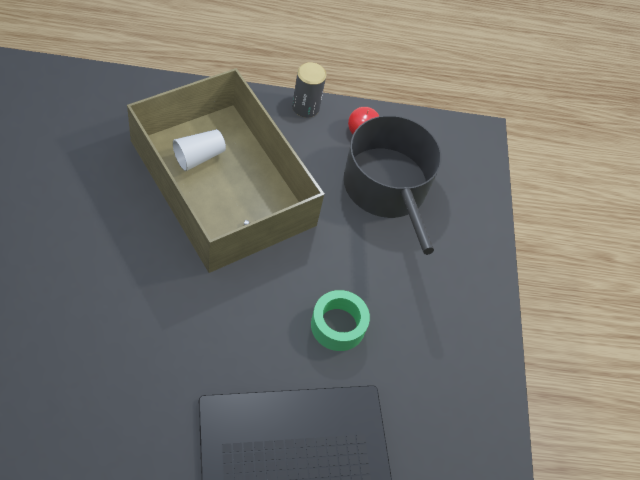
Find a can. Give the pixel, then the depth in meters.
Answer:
(308, 89), 1.810 meters

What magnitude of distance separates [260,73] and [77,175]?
1.262 meters

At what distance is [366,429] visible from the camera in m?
1.498

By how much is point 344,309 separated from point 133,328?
42.0 cm

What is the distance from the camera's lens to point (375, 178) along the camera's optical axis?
5.980ft

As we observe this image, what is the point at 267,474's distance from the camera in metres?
1.428

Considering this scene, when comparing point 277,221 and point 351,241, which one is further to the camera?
point 351,241

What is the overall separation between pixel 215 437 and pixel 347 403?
10.04 inches

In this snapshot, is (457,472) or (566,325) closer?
(457,472)

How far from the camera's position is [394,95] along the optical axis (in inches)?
113.82

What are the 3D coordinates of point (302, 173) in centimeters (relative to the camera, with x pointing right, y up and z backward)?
(-3.7, 13.9, -168.2)

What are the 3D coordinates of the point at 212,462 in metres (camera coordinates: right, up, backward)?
(-0.191, -0.396, -1.428)

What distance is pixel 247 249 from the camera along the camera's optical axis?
5.413ft

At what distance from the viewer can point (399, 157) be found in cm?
186.4

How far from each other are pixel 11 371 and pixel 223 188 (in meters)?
0.574

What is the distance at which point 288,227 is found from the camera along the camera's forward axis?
5.481 ft

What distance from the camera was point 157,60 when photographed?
2.828 metres

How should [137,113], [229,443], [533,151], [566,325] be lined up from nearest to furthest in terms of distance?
1. [229,443]
2. [137,113]
3. [566,325]
4. [533,151]
